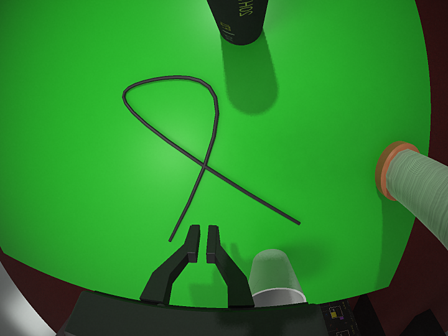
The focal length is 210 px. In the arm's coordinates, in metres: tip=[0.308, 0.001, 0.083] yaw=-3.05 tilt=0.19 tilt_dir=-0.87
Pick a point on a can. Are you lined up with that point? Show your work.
Can: at (239, 19)
Spot straight below the gripper: (221, 178)
Gap right in the image ~ 0.021 m
Gap up in the image ~ 0.170 m
Image right, in the arm's axes = (cos(yaw), sin(yaw)) = (cos(-3.05), sin(-3.05)) = (-0.996, -0.091)
Image up, in the arm's axes = (-sin(yaw), cos(yaw)) = (0.091, -0.996)
Move = gap right * image right + gap up * image up = 0.021 * (-0.996, -0.091) + 0.170 * (0.091, -0.996) = (-0.005, -0.171) m
Target = tip + move = (0.308, 0.001) + (-0.005, -0.171) = (0.303, -0.170) m
Length of the move = sqrt((-0.005)**2 + (-0.171)**2) = 0.171 m
Lined up (within 0.02 m)? 0.171 >= 0.02, so no
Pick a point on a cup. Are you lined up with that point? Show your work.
Cup: at (272, 277)
Spot straight below the gripper: (221, 178)
Gap right in the image ~ 0.074 m
Gap up in the image ~ -0.106 m
Image right, in the arm's axes = (cos(yaw), sin(yaw)) = (cos(-3.05), sin(-3.05)) = (-0.996, -0.091)
Image up, in the arm's axes = (-sin(yaw), cos(yaw)) = (0.091, -0.996)
Move = gap right * image right + gap up * image up = 0.074 * (-0.996, -0.091) + (-0.106) * (0.091, -0.996) = (-0.083, 0.099) m
Target = tip + move = (0.308, 0.001) + (-0.083, 0.099) = (0.225, 0.100) m
Length of the move = sqrt((-0.083)**2 + 0.099**2) = 0.129 m
Lined up (within 0.02 m)? 0.129 >= 0.02, so no
